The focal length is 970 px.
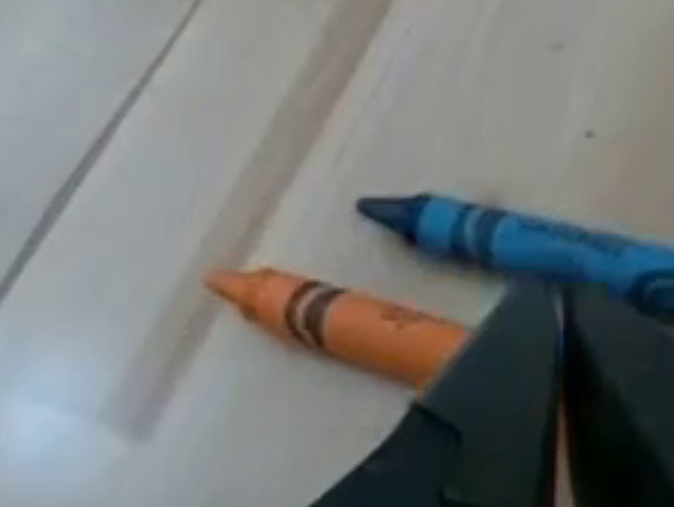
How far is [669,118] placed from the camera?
129 mm

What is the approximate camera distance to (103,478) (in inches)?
5.63

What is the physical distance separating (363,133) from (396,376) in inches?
1.75

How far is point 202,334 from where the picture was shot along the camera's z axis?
0.485ft

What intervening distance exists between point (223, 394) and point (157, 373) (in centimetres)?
1.3

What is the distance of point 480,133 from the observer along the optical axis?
0.143 meters

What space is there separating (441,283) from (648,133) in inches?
1.39

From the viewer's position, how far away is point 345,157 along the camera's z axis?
0.153 metres

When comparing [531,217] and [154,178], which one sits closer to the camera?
[531,217]

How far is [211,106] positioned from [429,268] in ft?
0.193

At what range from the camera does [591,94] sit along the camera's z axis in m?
0.137

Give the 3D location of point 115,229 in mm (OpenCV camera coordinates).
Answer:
(-36, -4, 168)

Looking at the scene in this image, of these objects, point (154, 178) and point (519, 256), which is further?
point (154, 178)

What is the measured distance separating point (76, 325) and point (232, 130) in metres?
0.040

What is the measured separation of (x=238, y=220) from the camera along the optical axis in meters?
0.157

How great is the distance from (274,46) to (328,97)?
0.020m

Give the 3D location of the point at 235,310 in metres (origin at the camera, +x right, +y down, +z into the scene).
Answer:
(-0.014, 0.008, 0.148)

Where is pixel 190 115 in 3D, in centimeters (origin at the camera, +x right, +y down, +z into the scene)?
(-2.5, -2.5, 17.5)

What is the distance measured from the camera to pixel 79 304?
0.163 m

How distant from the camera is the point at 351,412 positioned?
0.130 meters
